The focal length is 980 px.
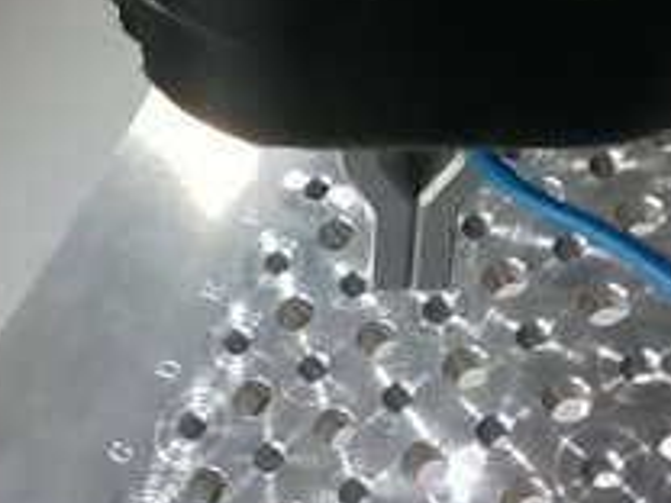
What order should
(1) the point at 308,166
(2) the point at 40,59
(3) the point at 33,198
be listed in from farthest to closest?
(2) the point at 40,59
(3) the point at 33,198
(1) the point at 308,166

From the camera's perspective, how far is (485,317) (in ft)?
0.632

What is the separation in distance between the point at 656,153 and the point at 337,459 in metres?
0.088

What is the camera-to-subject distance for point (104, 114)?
1318mm

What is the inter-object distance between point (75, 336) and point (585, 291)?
0.379 ft

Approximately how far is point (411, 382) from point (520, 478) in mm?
29

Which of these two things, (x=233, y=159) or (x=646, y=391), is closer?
(x=646, y=391)

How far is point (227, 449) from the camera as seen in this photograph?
198 millimetres

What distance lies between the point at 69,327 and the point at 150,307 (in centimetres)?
2.1

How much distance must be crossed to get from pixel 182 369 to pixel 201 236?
3.3 cm

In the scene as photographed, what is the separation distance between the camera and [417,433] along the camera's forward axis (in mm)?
186

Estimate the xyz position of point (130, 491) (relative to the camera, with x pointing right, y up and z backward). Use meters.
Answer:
(-0.042, -0.049, -0.202)

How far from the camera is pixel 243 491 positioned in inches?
7.58

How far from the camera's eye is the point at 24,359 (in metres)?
0.229

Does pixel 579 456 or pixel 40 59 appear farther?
pixel 40 59

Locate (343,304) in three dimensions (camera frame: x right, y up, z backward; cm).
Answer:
(0.2, -1.1, -20.6)

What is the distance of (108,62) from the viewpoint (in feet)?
4.493

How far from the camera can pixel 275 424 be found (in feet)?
0.648

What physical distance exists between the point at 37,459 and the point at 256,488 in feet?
0.177

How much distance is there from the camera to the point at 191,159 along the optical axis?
9.53 inches

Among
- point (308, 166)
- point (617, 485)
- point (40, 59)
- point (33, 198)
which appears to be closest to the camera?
point (617, 485)

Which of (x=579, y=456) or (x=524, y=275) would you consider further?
(x=524, y=275)

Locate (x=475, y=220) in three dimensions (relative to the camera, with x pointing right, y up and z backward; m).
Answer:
(0.029, 0.006, -0.204)
